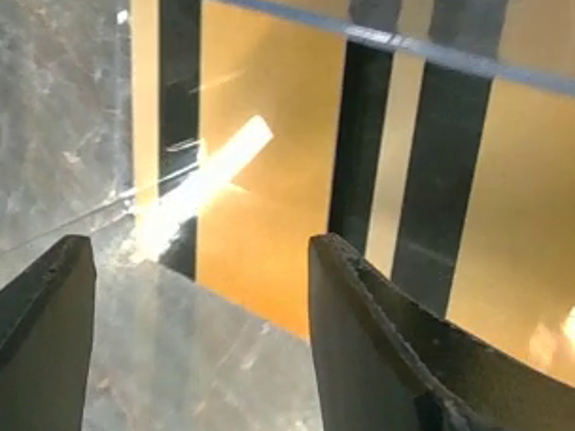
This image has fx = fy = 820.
depth to the cards at column 271, row 116: 18.0 centimetres.
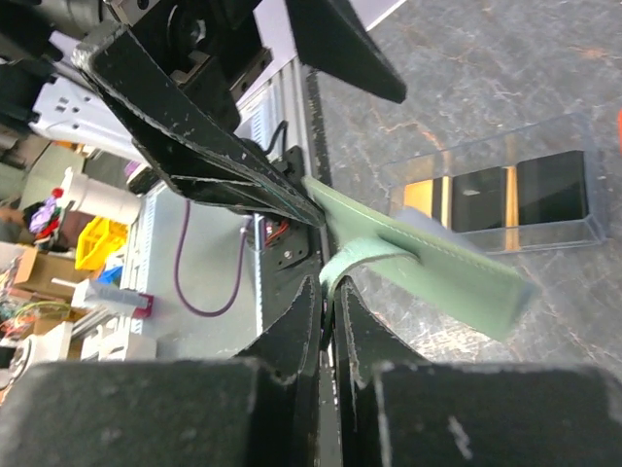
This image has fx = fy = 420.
depth to the spot at pixel column 95, row 30: 15.4 centimetres.
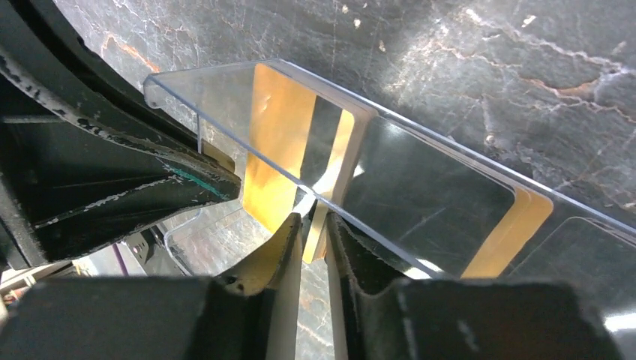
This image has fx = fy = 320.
depth to the orange-gold card at column 281, row 142: 12.8 centimetres.
